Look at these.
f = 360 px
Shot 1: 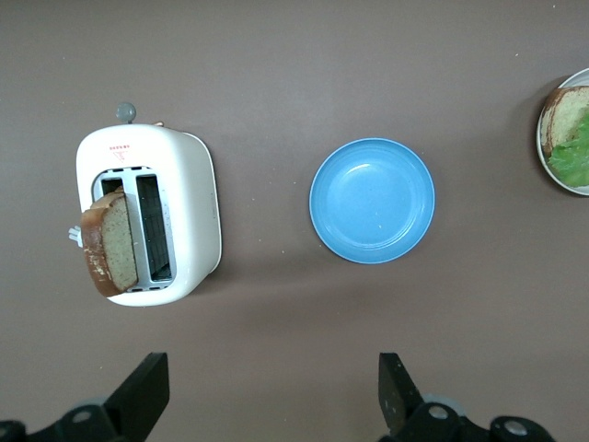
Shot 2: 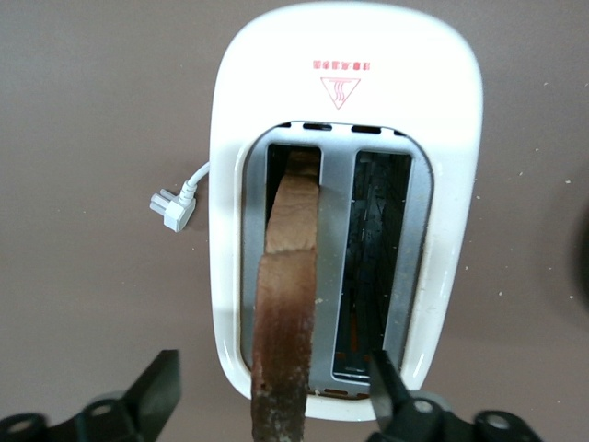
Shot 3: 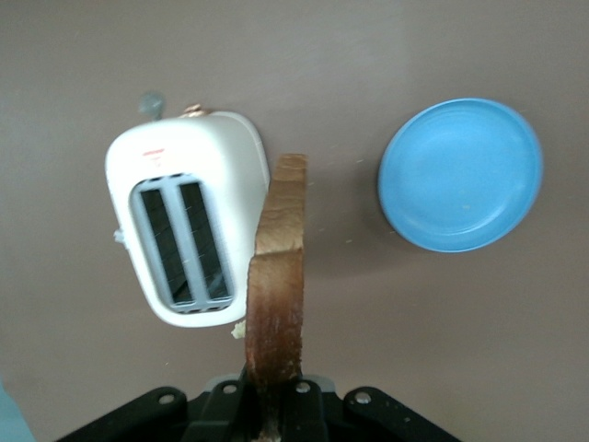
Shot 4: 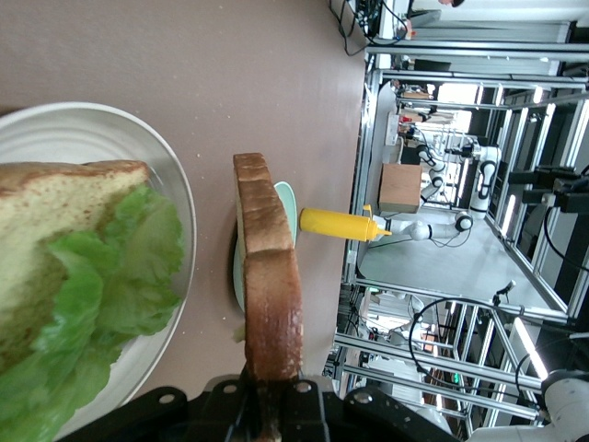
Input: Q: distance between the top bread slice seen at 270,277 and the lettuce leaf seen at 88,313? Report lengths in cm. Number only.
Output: 12.4
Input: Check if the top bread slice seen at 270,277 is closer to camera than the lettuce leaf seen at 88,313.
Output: Yes
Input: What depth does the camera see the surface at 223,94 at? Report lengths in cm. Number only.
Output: 37.3
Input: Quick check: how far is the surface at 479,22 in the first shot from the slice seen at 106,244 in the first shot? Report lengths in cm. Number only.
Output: 61.1
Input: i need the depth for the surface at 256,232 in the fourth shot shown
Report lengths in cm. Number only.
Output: 13.8
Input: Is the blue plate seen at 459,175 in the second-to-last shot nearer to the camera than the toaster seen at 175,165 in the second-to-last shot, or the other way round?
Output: toaster
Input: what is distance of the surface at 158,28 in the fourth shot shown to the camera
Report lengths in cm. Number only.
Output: 26.9
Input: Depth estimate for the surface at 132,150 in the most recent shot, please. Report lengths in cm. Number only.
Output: 24.5
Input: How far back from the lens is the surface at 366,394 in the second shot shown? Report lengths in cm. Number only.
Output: 20.6
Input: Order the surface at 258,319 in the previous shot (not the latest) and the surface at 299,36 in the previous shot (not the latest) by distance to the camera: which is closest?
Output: surface at 258,319 in the previous shot (not the latest)
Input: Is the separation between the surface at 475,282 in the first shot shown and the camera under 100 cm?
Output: Yes
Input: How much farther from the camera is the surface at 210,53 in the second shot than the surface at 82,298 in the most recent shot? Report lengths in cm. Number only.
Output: 12.4
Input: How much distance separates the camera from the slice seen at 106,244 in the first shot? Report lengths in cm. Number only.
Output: 36.5
